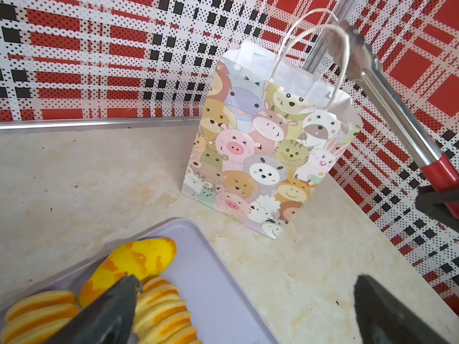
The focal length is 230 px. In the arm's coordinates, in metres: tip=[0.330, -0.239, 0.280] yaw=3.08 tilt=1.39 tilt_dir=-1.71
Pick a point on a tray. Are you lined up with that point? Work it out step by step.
Tray: at (235, 334)
Going straight down, the gripper lands: below the picture
Gap right in the picture ≈ 0.096 m
Gap up in the picture ≈ 0.071 m
Picture right, in the arm's axes = (cos(yaw), sin(yaw)) = (cos(3.08), sin(3.08)) = (-0.998, 0.062)
Picture up, in the arm's axes = (-sin(yaw), cos(yaw)) = (-0.062, -0.998)
Move = gap right × picture right + gap up × picture up = 0.096 × (-0.998, 0.062) + 0.071 × (-0.062, -0.998) = (-0.100, -0.065) m
Goal = tip + move = (0.330, -0.239) + (-0.100, -0.065) = (0.230, -0.304) m
Length of the move = √((-0.100)² + (-0.065)²) = 0.119 m
Lined up (within 0.02 m)? 0.119 ≥ 0.02, so no
